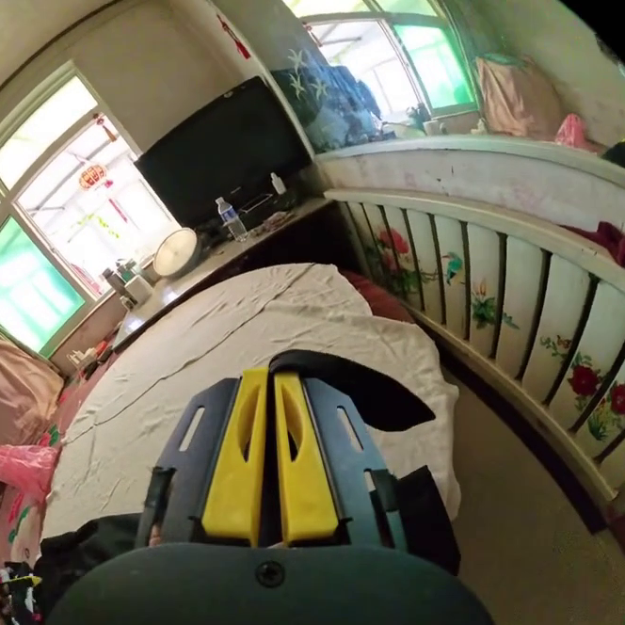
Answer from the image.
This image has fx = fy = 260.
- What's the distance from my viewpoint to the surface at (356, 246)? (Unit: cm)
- 144.5 centimeters
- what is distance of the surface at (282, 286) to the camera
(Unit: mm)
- 837 millimeters
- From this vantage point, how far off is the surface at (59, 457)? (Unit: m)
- 0.596 meters
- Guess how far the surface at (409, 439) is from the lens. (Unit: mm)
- 339 millimeters
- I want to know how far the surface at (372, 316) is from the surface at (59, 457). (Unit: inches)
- 48.0 inches
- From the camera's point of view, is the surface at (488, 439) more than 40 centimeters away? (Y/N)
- Y
